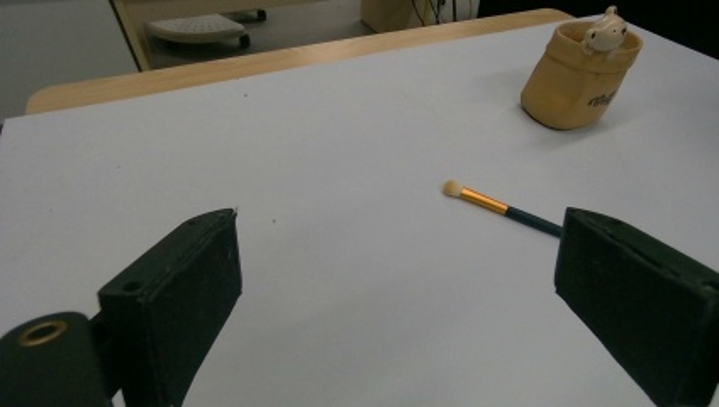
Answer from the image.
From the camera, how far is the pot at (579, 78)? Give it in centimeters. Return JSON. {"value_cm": 32.0}
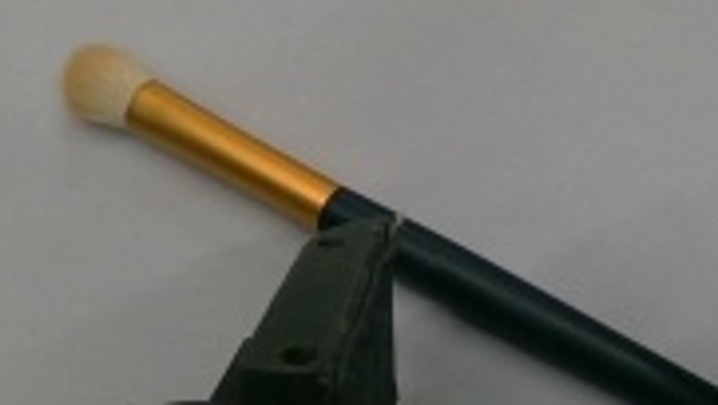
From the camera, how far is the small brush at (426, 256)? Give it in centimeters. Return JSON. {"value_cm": 12.0}
